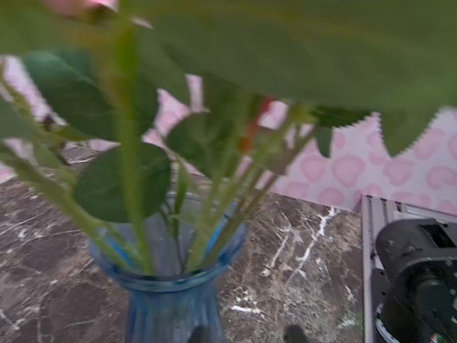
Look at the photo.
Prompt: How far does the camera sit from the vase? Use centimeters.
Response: 20.0

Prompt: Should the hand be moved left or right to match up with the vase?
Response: left

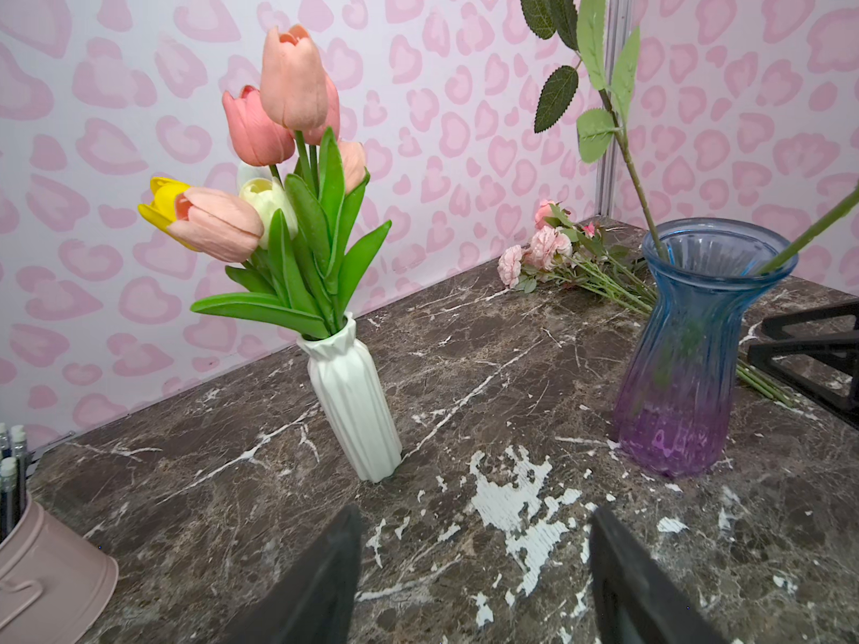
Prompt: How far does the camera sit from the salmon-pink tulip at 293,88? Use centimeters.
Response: 18.4

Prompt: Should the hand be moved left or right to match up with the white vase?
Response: left

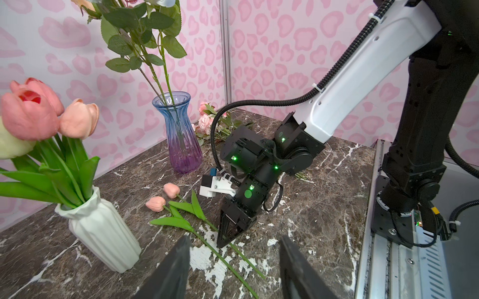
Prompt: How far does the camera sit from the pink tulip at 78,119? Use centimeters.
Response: 18.7

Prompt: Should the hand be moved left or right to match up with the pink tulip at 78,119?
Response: left

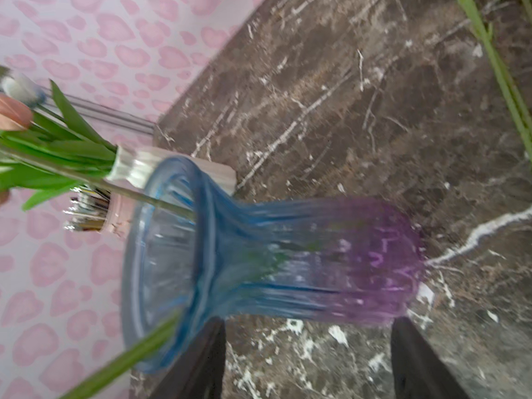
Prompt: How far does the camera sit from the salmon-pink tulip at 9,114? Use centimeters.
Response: 30.8

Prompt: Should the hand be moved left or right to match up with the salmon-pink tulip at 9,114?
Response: left

